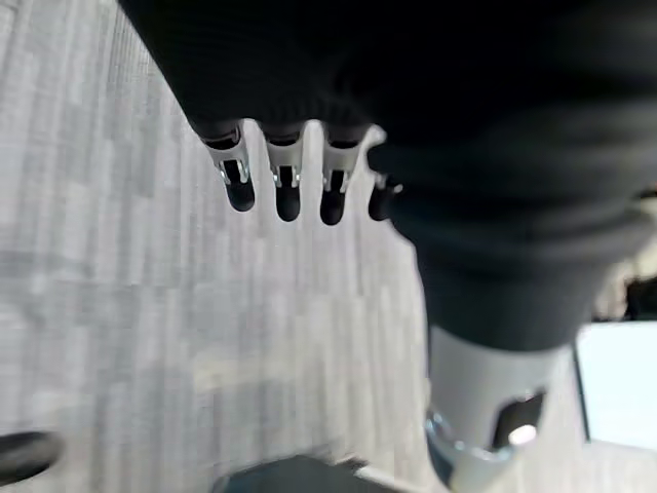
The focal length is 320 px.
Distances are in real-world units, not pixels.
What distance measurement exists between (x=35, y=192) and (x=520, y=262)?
0.61 m

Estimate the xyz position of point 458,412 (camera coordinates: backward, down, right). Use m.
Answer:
(-0.100, 0.046, 0.039)

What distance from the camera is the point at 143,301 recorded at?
522 millimetres

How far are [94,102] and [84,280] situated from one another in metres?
0.29

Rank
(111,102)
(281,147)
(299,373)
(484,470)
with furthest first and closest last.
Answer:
(299,373) > (111,102) > (281,147) > (484,470)

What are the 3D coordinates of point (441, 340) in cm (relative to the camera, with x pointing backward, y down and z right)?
(-9.2, 2.2, 3.1)

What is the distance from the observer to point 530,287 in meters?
0.07

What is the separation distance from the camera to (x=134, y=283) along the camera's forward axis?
1.697 feet

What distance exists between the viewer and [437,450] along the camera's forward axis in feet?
0.37

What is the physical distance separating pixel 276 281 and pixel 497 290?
0.64 m

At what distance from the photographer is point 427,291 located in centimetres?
8.8

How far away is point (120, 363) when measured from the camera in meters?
0.49

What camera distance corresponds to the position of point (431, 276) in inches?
3.25

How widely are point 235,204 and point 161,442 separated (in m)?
0.52

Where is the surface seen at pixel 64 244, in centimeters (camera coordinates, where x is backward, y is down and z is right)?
(-46.6, -3.0, -39.3)

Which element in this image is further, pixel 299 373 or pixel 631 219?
pixel 299 373

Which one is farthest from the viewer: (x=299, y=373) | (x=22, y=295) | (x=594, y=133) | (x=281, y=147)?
(x=299, y=373)

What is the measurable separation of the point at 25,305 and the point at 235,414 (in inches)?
14.26

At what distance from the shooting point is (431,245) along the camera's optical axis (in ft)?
0.24

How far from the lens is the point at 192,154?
1.984 feet

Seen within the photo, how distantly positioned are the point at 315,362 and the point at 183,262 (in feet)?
1.18

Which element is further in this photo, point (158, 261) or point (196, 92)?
point (158, 261)

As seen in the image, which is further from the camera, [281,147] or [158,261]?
[158,261]
